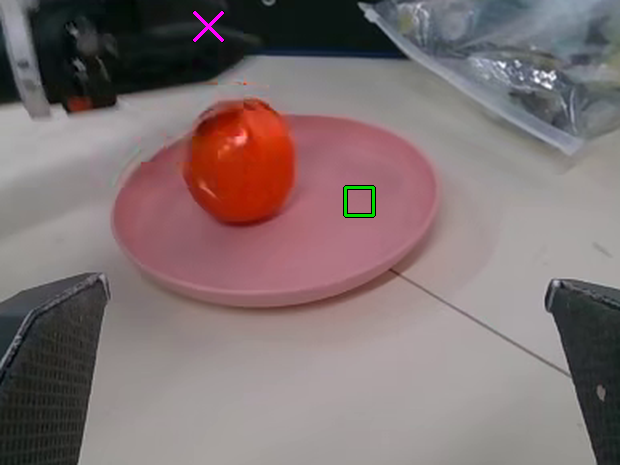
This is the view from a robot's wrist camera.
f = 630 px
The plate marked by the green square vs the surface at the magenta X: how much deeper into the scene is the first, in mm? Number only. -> 81
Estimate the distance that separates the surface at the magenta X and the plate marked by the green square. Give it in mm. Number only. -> 147
